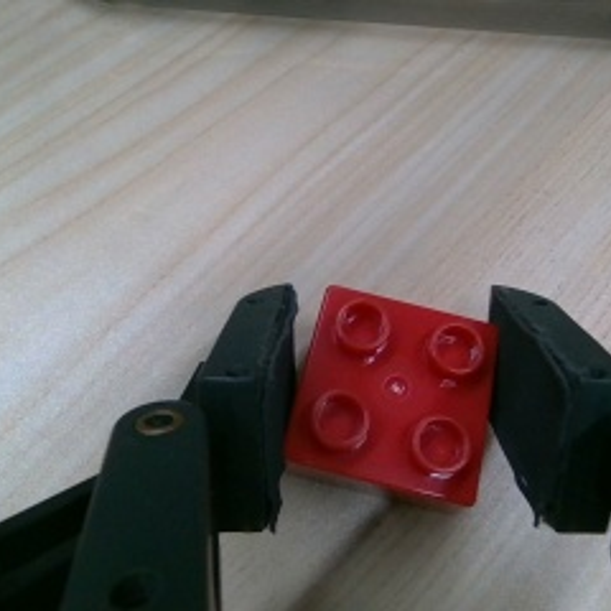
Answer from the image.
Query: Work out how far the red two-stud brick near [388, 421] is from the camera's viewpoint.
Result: Approx. 8.6 cm.
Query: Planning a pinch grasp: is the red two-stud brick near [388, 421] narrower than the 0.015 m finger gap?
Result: No.
